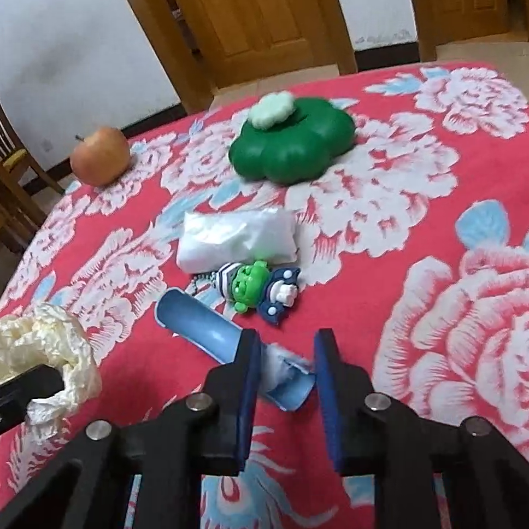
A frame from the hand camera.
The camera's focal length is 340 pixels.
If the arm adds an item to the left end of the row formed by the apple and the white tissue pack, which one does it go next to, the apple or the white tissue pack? the apple
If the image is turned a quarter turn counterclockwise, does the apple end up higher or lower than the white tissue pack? lower
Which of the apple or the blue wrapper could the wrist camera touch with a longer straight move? the apple
